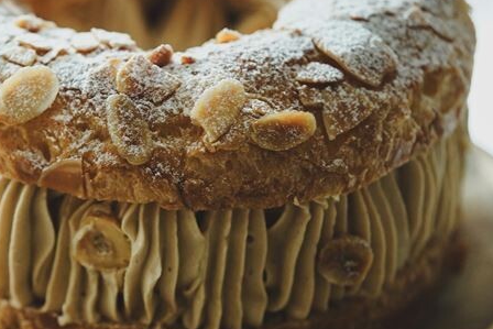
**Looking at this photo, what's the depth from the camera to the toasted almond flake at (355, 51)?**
0.455 metres

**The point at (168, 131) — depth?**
0.442 metres

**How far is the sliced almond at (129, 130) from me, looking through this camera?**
0.441 metres

